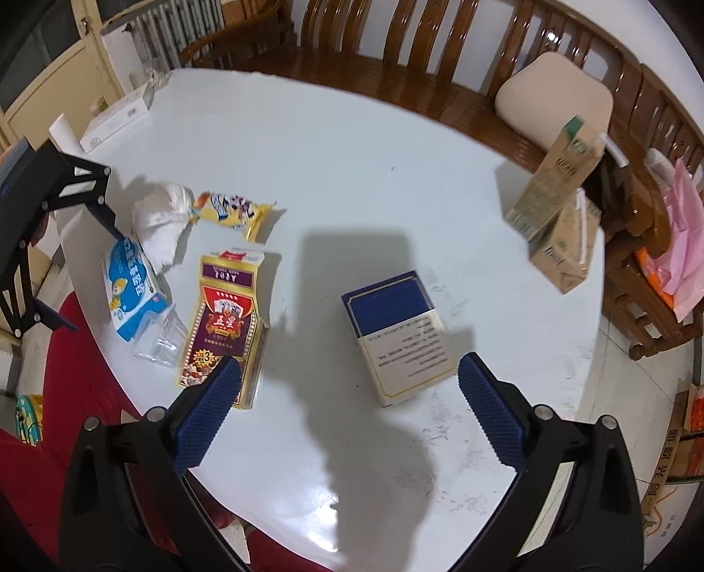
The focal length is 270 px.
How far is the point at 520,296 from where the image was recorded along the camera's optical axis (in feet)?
0.698

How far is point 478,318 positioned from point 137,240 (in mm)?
334

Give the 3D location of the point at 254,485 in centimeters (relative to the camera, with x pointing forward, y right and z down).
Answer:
(15.2, -7.4, 15.4)

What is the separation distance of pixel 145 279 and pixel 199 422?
190 mm

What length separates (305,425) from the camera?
0.173 meters

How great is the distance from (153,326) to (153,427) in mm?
190

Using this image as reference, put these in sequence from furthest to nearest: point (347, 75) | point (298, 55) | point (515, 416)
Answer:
point (298, 55), point (347, 75), point (515, 416)

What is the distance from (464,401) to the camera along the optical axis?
0.179 metres

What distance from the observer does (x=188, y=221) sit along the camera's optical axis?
9.08 inches

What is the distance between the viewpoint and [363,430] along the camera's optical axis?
0.172 meters

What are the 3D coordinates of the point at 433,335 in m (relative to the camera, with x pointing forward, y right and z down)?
(0.180, 0.056, 0.037)

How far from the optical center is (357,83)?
797 millimetres

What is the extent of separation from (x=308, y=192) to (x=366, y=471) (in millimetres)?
250

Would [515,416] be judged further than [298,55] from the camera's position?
No

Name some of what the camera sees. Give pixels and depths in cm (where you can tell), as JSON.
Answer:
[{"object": "white box", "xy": [117, 119]}, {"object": "navy-and-white box", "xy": [396, 335], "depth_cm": 18.0}, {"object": "medicine box", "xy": [132, 291], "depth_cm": 18.6}, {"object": "card box", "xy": [225, 321], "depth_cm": 18.3}, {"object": "beige cushion", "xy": [555, 101]}, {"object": "wooden bench", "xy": [396, 57], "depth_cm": 83.8}]

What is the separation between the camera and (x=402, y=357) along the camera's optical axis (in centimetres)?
17.4

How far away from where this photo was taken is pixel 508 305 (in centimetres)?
21.0

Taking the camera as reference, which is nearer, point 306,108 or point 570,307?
point 570,307
